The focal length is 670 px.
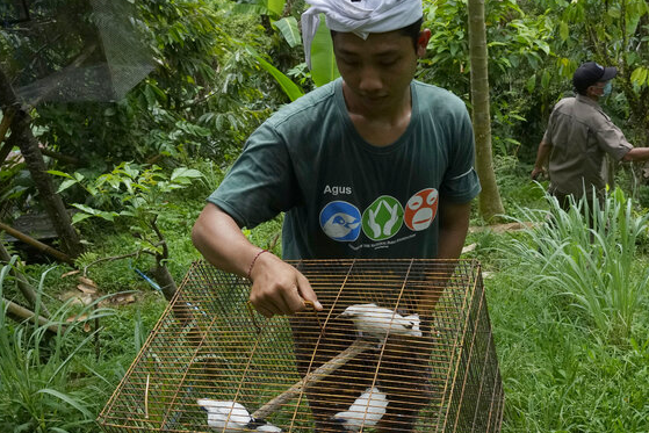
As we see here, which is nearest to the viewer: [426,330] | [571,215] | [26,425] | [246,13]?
[426,330]

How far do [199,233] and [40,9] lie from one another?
343 centimetres

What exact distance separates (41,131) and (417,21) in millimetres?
5270

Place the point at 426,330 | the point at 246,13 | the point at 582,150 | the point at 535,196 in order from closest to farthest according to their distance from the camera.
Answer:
the point at 426,330, the point at 582,150, the point at 535,196, the point at 246,13

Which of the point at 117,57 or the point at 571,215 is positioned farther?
the point at 117,57

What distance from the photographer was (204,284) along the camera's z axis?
5.90 ft

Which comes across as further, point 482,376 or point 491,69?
point 491,69

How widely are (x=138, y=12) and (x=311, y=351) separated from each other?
15.0ft

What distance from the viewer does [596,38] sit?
22.1 ft

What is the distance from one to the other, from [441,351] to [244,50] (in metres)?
5.51

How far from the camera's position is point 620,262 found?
313 centimetres

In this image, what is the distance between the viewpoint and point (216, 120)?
651 cm

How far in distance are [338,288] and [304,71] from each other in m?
5.39

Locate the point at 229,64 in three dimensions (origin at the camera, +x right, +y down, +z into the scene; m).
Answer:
(-0.93, -1.48, 6.84)

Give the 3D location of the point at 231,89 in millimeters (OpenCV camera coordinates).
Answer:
(-914, -1238, 6845)

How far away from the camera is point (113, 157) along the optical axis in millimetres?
5645

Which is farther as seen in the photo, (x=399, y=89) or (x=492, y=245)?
(x=492, y=245)

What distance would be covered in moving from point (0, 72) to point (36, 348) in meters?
2.05

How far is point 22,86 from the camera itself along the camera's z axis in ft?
14.8

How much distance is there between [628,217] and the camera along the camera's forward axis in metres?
3.35

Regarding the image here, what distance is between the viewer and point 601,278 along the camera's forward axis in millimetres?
3111

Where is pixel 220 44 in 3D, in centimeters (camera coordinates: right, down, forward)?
(-102, -168, 688)

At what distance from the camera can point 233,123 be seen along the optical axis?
6530 millimetres
